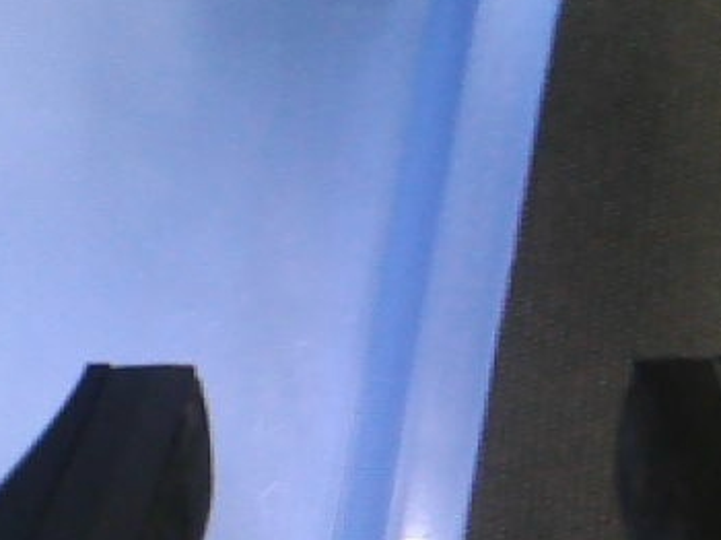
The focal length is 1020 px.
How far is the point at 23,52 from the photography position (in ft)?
0.678

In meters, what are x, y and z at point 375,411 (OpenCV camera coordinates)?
(0.003, 0.028, 0.211)

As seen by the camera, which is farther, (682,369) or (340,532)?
(340,532)

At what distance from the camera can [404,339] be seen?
7.82 inches

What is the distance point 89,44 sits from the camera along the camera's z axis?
0.673 ft

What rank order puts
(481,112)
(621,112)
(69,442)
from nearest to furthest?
1. (69,442)
2. (481,112)
3. (621,112)

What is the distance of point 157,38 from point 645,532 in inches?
5.63

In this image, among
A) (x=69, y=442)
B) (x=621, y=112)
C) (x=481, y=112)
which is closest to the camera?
(x=69, y=442)

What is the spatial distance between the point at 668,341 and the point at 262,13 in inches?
4.11

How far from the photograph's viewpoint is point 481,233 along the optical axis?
16.8 centimetres

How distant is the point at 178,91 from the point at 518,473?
0.104m

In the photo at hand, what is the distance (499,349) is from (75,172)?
9.5cm

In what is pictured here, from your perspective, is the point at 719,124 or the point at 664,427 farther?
the point at 719,124

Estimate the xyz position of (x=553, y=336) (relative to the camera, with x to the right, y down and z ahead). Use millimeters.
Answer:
(39, 14, 209)

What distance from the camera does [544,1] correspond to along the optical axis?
162 mm

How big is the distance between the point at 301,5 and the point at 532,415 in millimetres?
96

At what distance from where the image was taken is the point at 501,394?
0.697 feet

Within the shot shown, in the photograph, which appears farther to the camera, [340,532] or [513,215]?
[340,532]

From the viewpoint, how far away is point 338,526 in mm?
221

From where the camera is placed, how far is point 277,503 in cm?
22.2

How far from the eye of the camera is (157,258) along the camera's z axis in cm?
21.4

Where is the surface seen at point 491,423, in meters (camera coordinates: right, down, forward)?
(0.027, 0.031, 0.213)

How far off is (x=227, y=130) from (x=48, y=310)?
0.053m
